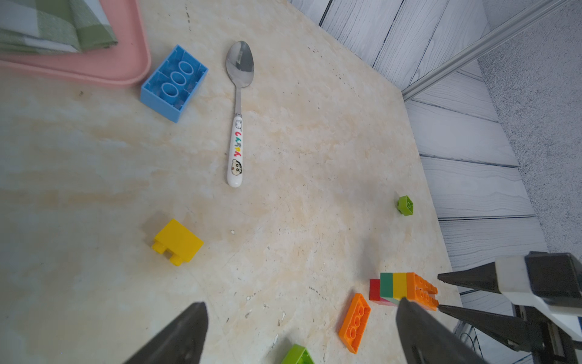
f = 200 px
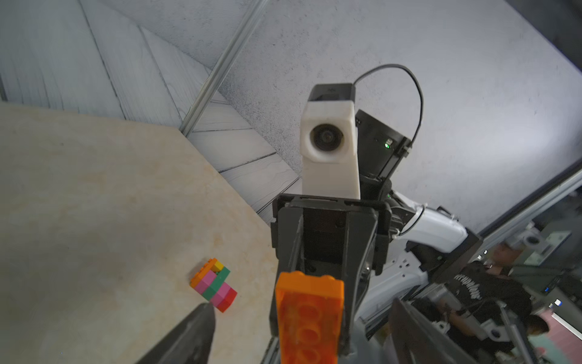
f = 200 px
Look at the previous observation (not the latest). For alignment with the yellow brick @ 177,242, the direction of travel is left.
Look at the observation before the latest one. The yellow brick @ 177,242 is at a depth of 17 centimeters.
